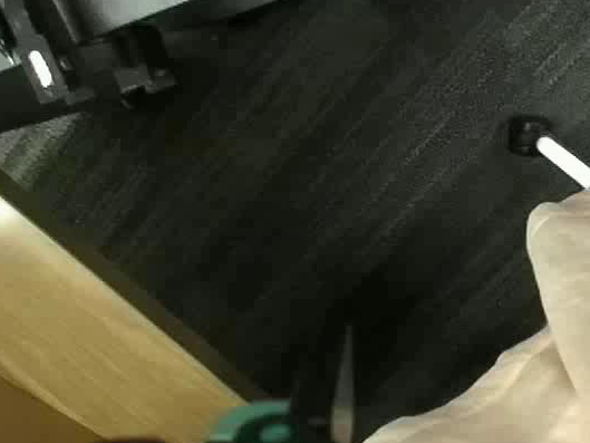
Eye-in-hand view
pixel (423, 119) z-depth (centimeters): 127
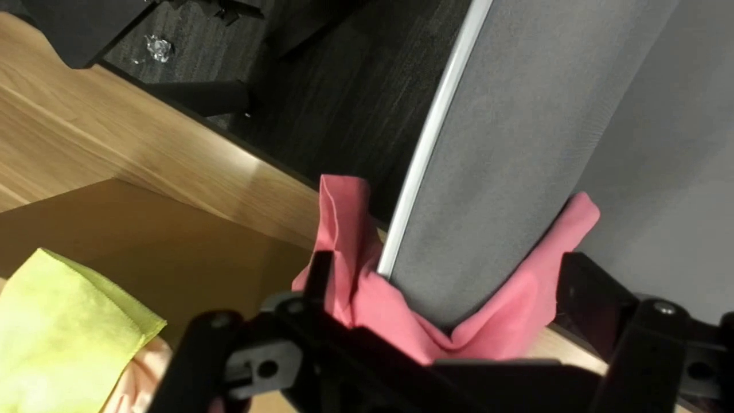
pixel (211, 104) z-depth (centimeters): 105
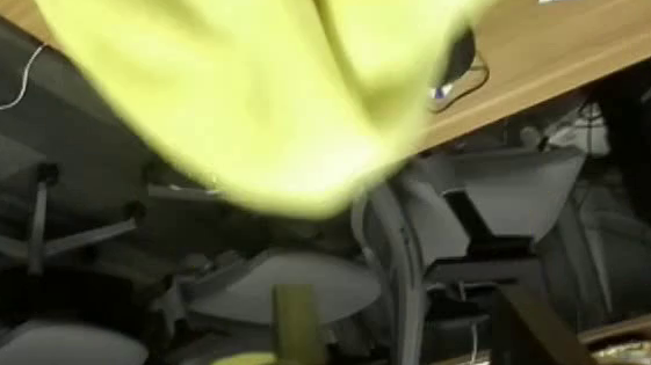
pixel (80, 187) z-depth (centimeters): 271
